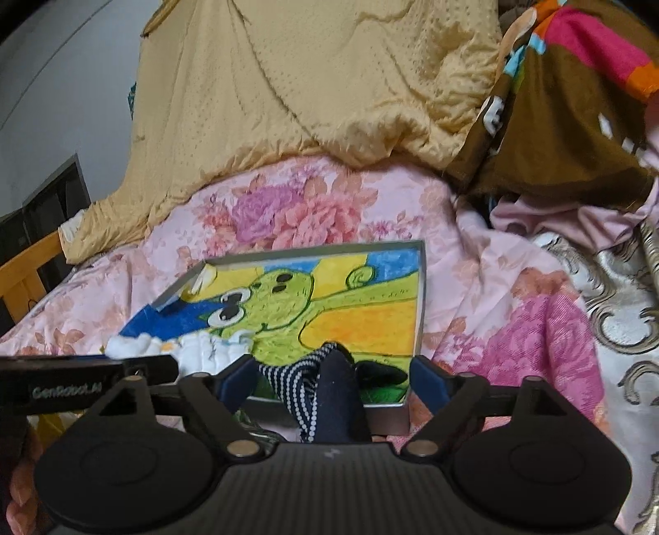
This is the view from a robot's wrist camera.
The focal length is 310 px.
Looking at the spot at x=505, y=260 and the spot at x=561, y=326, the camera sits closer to the spot at x=561, y=326.
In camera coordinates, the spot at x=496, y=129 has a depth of 329 mm.
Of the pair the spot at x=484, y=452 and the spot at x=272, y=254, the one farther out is the spot at x=272, y=254.
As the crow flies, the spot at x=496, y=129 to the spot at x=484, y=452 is 415 mm.
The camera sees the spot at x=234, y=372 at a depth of 112 mm.
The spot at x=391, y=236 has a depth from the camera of 451 mm.
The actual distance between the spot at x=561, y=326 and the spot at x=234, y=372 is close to 211 mm.
